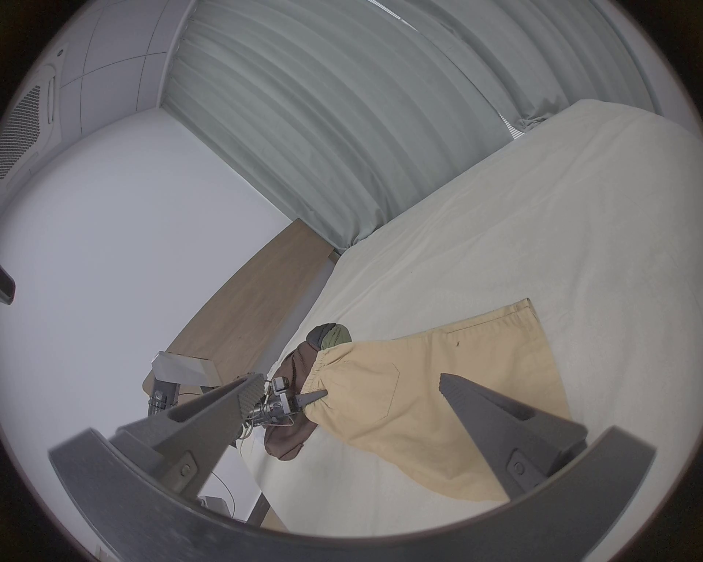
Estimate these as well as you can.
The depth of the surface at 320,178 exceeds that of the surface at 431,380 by 93.7 cm.
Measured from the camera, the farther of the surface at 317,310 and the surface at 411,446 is the surface at 317,310.
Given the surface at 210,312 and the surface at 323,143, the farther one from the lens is the surface at 323,143.
